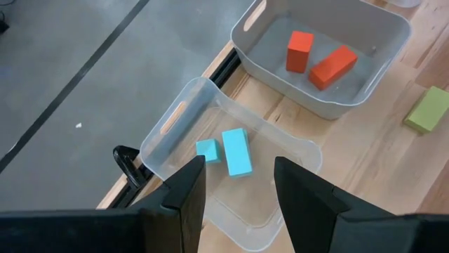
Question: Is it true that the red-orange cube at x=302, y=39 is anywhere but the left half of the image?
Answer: yes

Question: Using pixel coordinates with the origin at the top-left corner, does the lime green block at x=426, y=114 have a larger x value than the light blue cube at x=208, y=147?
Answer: yes

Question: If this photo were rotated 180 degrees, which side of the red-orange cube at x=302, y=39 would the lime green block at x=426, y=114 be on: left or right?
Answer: left

